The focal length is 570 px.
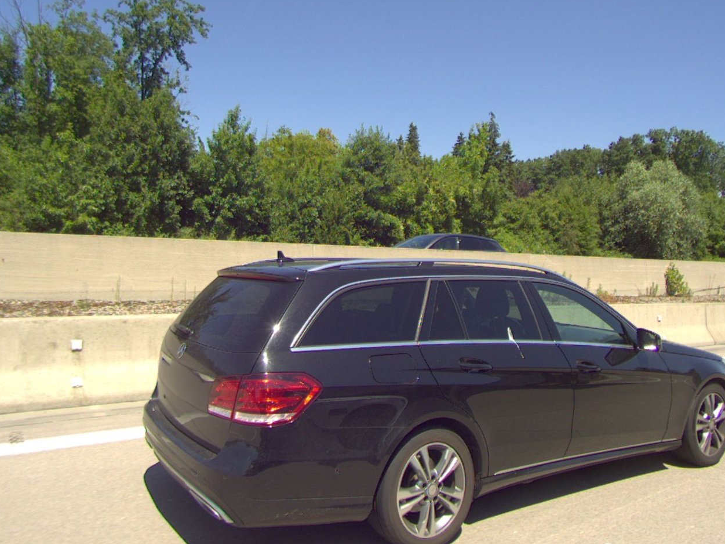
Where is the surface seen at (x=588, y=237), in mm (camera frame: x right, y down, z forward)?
(18565, -2736, 48664)

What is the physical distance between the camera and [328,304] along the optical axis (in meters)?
2.92

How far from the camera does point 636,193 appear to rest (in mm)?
52857

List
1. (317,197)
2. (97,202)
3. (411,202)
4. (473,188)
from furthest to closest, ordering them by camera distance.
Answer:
(473,188) > (411,202) > (317,197) > (97,202)

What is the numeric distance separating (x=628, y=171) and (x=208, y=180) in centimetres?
4143

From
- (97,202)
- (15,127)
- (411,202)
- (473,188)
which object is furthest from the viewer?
(15,127)

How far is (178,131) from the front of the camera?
99.0ft

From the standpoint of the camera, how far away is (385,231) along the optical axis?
37963 mm

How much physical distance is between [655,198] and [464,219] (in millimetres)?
20064

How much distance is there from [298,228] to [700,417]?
98.3ft

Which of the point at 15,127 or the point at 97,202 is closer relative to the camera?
the point at 97,202

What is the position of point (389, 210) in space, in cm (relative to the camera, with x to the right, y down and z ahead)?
(165, -377, 3696)

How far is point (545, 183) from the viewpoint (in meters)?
58.9

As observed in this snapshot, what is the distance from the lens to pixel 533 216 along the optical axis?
156 feet

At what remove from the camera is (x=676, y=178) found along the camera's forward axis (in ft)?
177

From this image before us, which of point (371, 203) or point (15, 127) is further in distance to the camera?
point (15, 127)

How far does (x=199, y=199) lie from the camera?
3049cm

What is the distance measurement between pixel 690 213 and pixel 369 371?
58827mm

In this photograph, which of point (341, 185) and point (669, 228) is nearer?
point (341, 185)

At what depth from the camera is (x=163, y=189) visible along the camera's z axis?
28.7 metres

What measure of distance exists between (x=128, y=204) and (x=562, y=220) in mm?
33685

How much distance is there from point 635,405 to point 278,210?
27.4m

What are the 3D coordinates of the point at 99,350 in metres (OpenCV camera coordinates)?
(-1.02, 0.29, 2.16)
